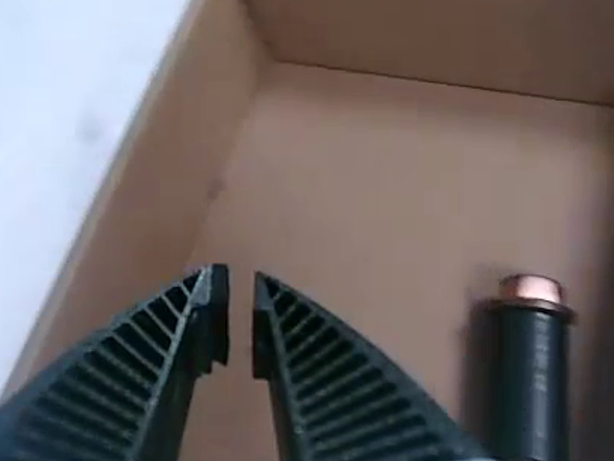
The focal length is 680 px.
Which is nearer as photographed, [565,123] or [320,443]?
[320,443]

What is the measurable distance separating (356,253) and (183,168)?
0.06 meters

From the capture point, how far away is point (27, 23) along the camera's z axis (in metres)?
0.29

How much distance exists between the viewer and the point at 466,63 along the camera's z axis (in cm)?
21.5

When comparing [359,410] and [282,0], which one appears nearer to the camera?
[359,410]

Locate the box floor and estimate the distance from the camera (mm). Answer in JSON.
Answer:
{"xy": [376, 192], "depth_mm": 218}

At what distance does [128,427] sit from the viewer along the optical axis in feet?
0.30

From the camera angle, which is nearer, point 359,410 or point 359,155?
point 359,410

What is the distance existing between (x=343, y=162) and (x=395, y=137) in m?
0.02

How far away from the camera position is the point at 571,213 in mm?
201

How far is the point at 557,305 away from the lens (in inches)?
6.91

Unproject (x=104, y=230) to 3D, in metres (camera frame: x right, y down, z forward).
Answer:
(-0.055, 0.000, 0.182)

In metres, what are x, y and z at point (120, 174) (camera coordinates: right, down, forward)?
(-0.051, -0.015, 0.184)

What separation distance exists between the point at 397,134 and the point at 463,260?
49 mm

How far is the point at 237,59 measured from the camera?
8.97 inches

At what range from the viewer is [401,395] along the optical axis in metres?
0.10

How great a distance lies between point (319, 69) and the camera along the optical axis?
242mm

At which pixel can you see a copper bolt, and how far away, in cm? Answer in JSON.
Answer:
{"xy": [526, 379], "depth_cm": 16.8}

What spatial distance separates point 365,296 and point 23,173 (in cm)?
14.1
